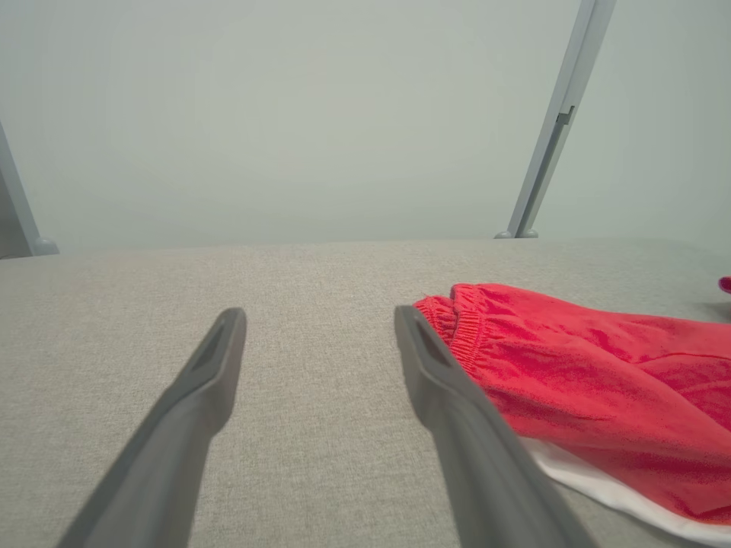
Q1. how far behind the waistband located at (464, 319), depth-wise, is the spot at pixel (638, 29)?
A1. 48.3 cm

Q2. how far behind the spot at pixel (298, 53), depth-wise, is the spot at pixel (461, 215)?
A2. 24.0 cm

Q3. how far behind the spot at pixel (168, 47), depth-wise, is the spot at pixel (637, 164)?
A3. 33.7 cm

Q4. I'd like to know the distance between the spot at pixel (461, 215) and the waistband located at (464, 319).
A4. 63.8 cm

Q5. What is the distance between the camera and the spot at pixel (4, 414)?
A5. 19.6 cm

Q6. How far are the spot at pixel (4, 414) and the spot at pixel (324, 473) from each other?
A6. 19.8 cm

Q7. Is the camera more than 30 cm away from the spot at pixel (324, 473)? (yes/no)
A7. No

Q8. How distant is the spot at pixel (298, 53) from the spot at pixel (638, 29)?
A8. 62.4 cm

